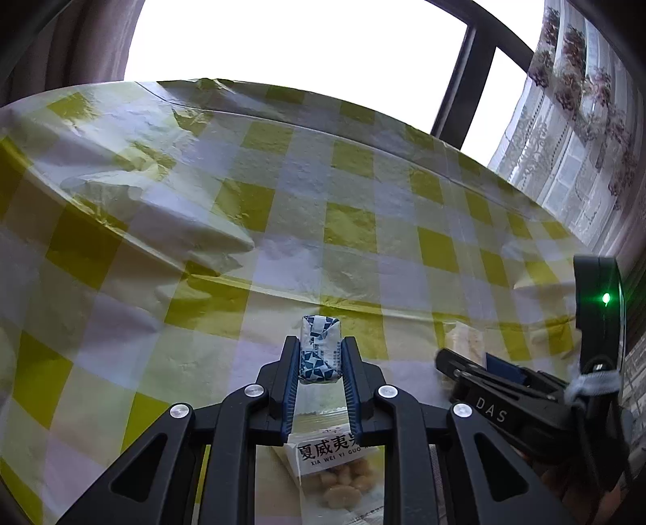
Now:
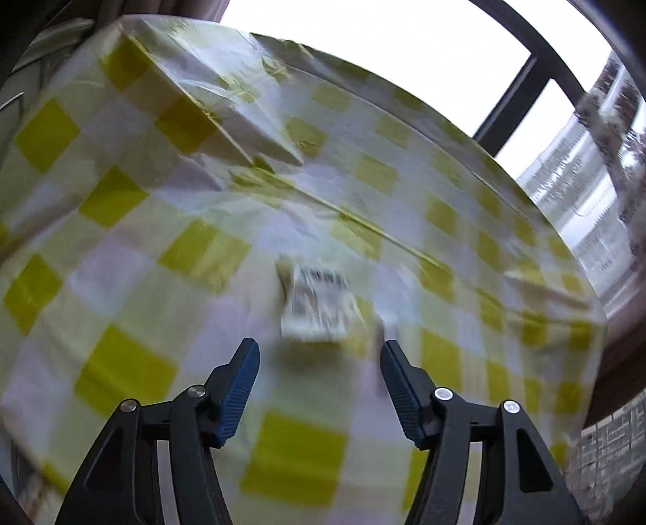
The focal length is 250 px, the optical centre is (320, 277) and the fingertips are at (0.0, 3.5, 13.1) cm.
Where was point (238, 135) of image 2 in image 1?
[153, 236]
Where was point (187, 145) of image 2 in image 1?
[93, 275]
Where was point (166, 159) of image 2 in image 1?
[74, 307]
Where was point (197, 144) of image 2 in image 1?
[105, 269]
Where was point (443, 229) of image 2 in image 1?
[445, 268]
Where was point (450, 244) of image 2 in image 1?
[457, 284]
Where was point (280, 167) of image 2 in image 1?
[223, 262]
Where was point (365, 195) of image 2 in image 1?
[344, 264]
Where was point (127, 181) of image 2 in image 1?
[43, 349]
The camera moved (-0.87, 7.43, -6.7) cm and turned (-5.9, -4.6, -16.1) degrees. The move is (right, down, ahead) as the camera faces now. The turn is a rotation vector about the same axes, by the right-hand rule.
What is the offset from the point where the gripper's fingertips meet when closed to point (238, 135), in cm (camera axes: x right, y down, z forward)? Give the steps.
In image 1: (153, 236)
Lens distortion: too large to triangulate
Depth ≈ 22.8 cm
Right of the camera ≈ -8.8 cm
Down from the camera ≈ -15.4 cm
Offset = (right, down, depth) - fingertips = (-8.8, -15.4, 22.8) - (0.0, 3.5, 13.1) = (-8.8, -18.9, 9.7) cm
Between the fingers? no
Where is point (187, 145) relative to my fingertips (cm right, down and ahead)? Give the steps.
In image 1: (93, 275)
Lens distortion: too large to triangulate
Depth ≈ 19.6 cm
Right of the camera ≈ -13.1 cm
Down from the camera ≈ -13.1 cm
Offset = (right, down, depth) - fingertips = (-13.1, -13.1, 19.6) - (0.0, 3.5, 13.1) = (-13.1, -16.6, 6.5) cm
Between the fingers? no
